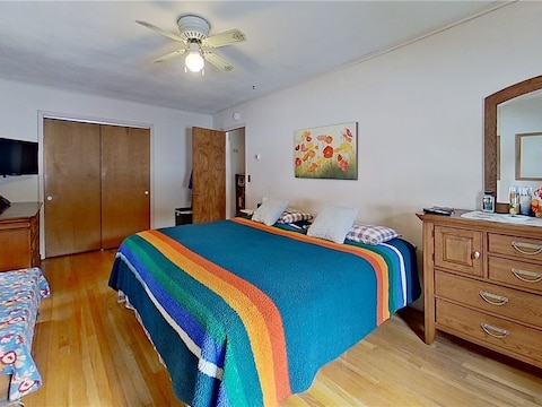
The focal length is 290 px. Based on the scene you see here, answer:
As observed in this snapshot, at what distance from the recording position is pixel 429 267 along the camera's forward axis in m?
2.16

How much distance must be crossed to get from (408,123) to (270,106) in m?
2.07

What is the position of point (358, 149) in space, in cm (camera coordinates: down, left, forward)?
(-58, -94, 312)

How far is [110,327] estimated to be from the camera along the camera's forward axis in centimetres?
233

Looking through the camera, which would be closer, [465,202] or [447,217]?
[447,217]

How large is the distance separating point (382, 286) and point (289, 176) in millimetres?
2204

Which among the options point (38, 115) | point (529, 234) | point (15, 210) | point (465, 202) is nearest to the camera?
point (529, 234)

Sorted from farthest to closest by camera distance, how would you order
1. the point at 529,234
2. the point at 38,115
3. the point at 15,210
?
1. the point at 38,115
2. the point at 15,210
3. the point at 529,234

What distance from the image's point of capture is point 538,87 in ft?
6.62

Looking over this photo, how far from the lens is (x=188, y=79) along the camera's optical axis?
3.53m

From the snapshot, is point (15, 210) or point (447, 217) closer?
point (447, 217)

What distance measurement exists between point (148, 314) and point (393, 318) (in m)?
2.08

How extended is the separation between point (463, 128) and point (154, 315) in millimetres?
2660

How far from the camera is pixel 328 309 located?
1.59m

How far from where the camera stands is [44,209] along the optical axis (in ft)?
13.3

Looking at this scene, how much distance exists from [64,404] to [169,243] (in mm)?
1143

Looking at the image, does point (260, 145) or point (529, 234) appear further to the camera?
point (260, 145)

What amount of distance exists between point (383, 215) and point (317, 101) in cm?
158

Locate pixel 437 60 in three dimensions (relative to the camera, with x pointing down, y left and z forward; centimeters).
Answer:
(-122, -141, 248)

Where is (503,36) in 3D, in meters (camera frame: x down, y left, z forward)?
(-1.21, -1.68, 2.14)

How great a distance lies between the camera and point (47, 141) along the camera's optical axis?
157 inches

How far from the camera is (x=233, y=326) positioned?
1.22 meters

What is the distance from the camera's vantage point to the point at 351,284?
5.90 ft
